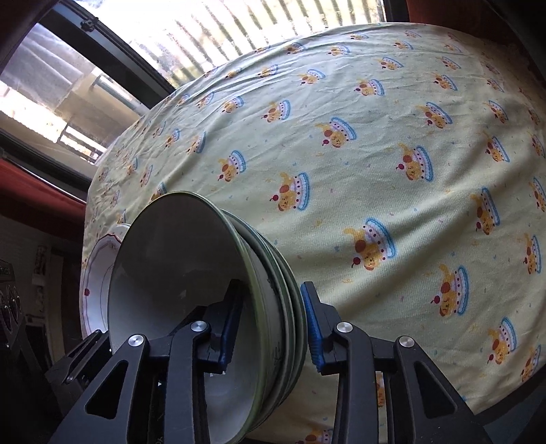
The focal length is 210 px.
Measured from the camera, the tablecloth at column 375, row 136 is 6 inches away.
Measured from the camera, the point at column 299, row 263 is 6 inches away.
Measured from the camera, the point at column 133, row 88 is 16 inches away.
Measured from the camera, the point at column 291, row 257 is 6 inches away.
Measured from the camera, the point at column 221, row 120 is 10 inches away.
Measured from the camera, the point at column 106, row 293 is 9 inches away.
The estimated distance from the tablecloth at column 375, row 136 to the point at column 163, row 280 is 8 inches.
